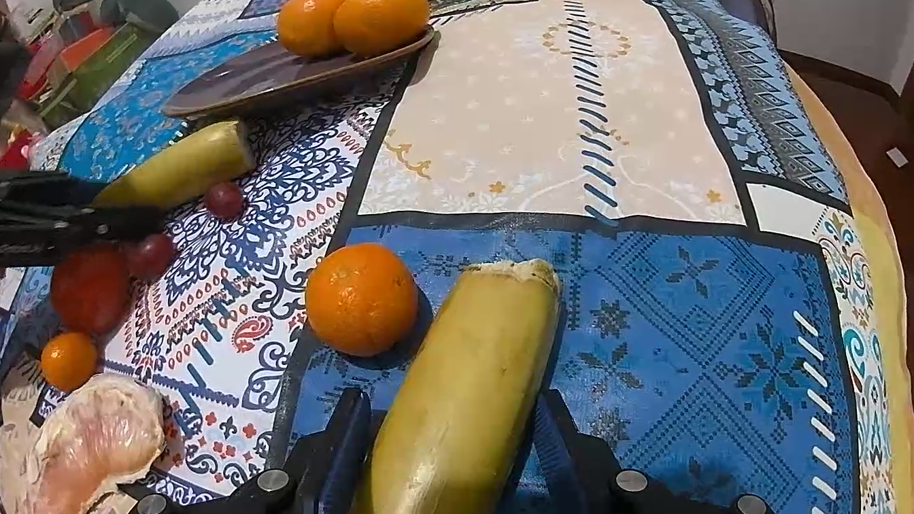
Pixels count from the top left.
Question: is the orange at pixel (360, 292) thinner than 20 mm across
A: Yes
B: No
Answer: B

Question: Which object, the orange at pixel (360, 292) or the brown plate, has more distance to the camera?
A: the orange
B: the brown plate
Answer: B

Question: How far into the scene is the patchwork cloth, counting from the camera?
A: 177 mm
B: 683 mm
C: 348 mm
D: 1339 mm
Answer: A

